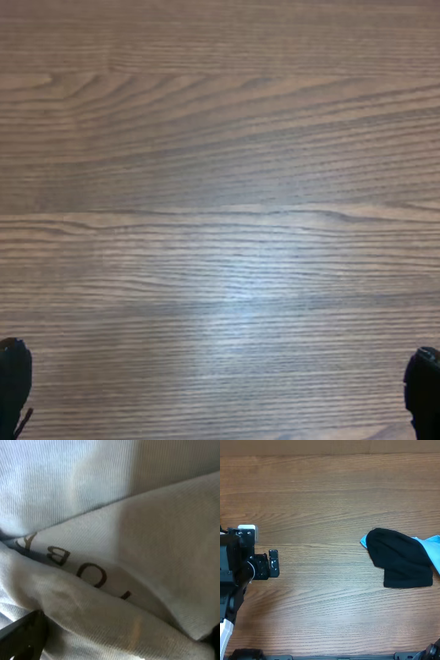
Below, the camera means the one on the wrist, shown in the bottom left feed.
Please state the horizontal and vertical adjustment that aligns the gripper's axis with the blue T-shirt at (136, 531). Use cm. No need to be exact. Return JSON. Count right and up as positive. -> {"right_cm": 0, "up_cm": 4}
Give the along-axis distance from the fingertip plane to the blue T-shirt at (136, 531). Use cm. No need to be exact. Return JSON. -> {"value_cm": 1}
